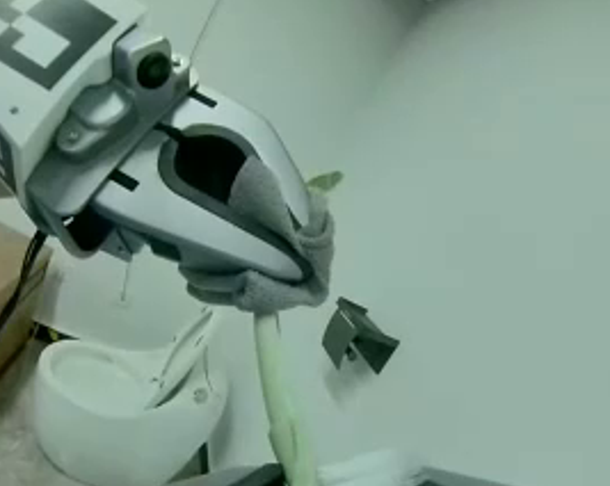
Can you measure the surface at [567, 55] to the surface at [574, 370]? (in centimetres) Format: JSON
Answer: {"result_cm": 78.1}
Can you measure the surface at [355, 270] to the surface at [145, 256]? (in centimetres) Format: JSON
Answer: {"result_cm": 112.3}
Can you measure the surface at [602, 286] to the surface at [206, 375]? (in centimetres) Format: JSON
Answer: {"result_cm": 112.4}
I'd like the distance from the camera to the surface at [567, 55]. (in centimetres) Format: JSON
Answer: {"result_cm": 69.3}
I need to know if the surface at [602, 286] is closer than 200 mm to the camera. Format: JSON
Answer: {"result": false}
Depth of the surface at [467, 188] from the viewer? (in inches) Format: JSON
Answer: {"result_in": 31.5}
